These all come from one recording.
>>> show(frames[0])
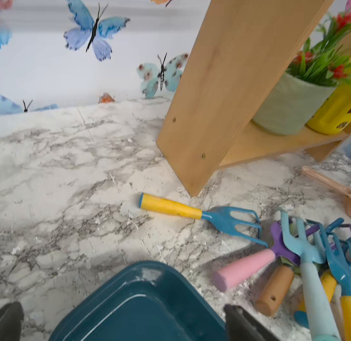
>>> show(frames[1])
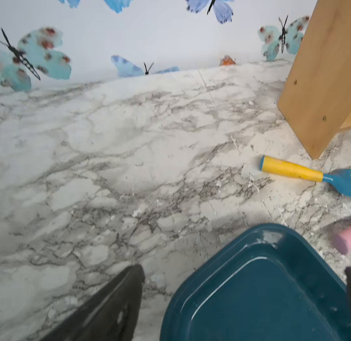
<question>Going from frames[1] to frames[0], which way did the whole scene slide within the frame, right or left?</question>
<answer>Left.</answer>
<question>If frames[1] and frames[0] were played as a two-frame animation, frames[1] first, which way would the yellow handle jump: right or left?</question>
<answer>Left.</answer>
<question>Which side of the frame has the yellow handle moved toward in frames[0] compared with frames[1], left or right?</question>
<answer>Left.</answer>
